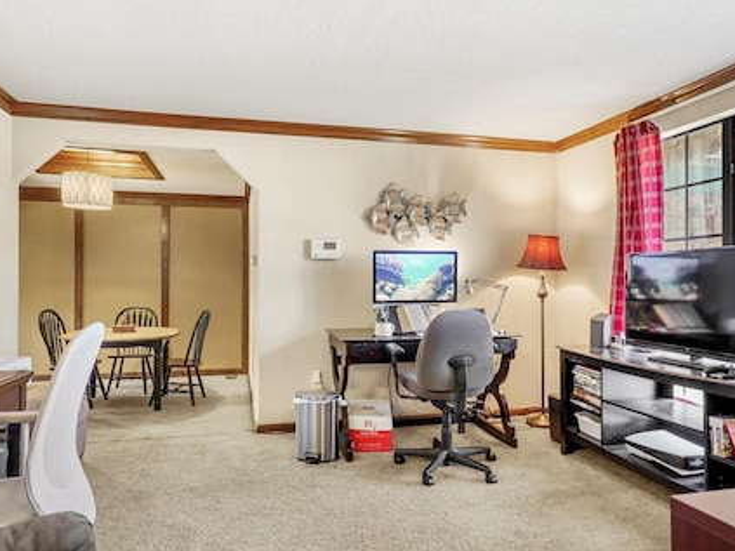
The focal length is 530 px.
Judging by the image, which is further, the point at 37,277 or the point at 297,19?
the point at 37,277

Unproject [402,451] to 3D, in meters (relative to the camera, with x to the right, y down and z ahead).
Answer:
(0.22, 1.10, 3.29)

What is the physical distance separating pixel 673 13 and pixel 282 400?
3291 mm

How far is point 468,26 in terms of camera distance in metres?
2.45

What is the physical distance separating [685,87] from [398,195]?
6.42 ft

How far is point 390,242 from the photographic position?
4.15m

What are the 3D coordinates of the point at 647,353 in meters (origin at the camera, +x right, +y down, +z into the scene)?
(1.64, 0.46, 3.13)

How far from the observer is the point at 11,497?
5.23 feet

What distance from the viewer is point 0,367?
2425 millimetres

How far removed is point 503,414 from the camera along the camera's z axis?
3.63 m

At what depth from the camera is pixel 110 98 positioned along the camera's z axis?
3.40m

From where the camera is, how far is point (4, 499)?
5.20 feet

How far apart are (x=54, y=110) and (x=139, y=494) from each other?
2534mm

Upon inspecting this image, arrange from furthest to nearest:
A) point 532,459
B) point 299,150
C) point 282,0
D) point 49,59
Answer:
point 299,150
point 532,459
point 49,59
point 282,0

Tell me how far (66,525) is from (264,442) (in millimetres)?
2860

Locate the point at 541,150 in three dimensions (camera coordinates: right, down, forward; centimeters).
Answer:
(145, -104, 446)

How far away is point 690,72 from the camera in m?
3.01

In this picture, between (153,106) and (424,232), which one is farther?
(424,232)

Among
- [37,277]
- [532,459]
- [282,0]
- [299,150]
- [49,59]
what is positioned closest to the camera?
[282,0]

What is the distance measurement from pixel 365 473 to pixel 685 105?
295 cm

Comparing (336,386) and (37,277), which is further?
(37,277)

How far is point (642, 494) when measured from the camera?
9.21 feet

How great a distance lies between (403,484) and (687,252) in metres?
1.96
